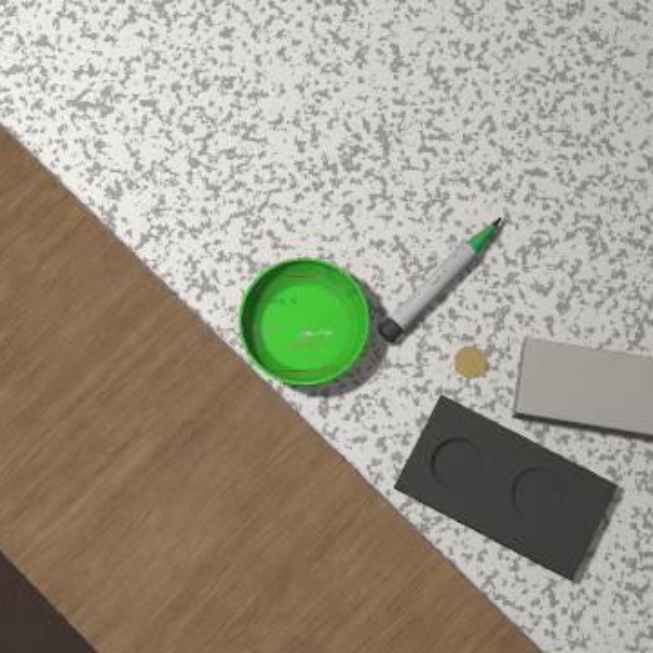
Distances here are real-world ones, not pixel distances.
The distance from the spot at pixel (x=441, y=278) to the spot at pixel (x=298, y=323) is 4.2 inches.
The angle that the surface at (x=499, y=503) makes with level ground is 0 degrees.
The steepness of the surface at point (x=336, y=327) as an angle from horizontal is 1 degree.
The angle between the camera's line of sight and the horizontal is 78 degrees.
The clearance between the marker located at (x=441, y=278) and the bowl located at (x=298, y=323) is 0.5 inches.
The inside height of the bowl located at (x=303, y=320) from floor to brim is 0.8 inches.
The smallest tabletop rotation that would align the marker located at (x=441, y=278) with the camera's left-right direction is 46 degrees.
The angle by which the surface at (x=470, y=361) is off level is 0 degrees.
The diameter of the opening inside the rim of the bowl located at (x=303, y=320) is 3.4 inches.
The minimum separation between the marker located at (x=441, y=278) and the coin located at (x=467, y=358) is 1.5 inches.
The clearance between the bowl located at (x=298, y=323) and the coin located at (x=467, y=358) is 2.7 inches.
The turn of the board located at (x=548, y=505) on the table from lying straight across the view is 28 degrees.
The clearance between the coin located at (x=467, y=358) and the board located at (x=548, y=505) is 0.8 inches.
